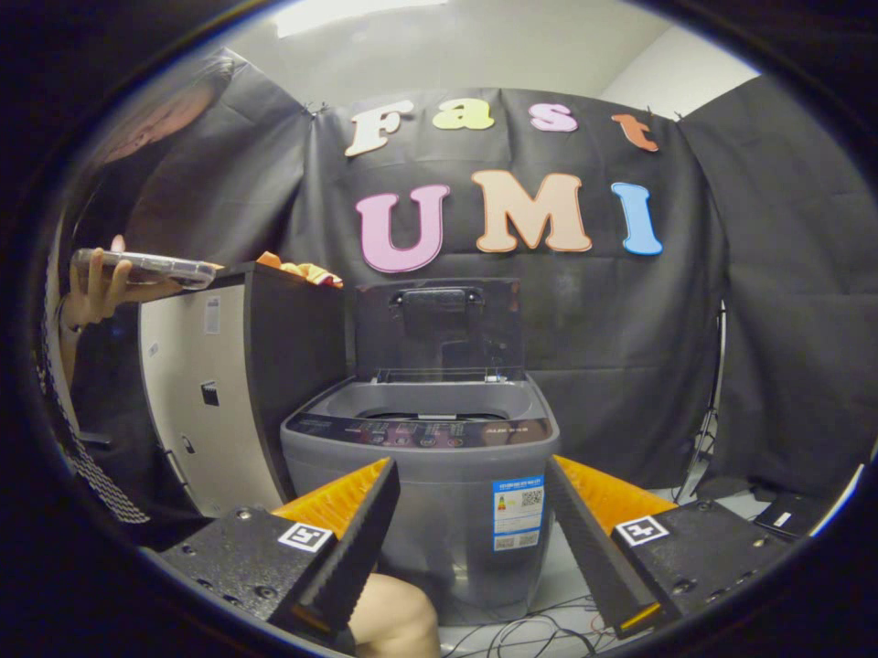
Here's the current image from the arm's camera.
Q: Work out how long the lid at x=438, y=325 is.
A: The object referred to as the lid at x=438, y=325 is roughly 340 millimeters long.
